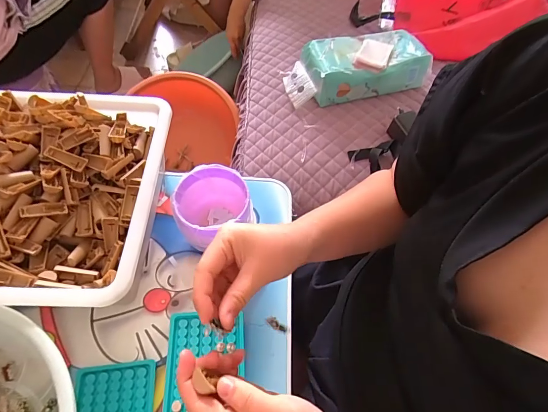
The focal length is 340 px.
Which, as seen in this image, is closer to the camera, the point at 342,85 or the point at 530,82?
the point at 530,82

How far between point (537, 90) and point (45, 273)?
1.685 ft

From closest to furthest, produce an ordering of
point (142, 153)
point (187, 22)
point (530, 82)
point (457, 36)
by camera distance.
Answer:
point (530, 82)
point (142, 153)
point (457, 36)
point (187, 22)

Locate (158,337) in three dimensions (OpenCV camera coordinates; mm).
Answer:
(-160, 181, 467)

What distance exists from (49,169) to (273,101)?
0.52 m

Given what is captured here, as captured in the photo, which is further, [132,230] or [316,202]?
[316,202]

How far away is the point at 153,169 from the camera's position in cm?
47.8

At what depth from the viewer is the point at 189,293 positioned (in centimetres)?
50.2

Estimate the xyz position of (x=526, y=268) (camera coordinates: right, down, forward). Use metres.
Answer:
(0.166, 0.041, 0.222)

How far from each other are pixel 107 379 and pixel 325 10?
43.21 inches

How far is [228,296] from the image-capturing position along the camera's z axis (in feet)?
0.94

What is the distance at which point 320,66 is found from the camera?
2.479ft

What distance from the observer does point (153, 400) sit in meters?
0.42

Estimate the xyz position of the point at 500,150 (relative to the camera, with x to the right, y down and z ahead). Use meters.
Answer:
(0.160, -0.039, 0.239)

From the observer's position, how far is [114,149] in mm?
507

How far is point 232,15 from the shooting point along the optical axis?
114.7 centimetres

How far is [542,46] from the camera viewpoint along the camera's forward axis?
22.7 centimetres

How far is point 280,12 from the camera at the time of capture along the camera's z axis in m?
1.04

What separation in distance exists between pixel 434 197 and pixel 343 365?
9.90 inches

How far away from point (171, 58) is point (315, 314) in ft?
4.62

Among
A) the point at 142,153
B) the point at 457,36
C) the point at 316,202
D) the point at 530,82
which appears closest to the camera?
the point at 530,82

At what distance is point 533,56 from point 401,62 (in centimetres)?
60.3

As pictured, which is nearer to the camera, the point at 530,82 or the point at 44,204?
the point at 530,82
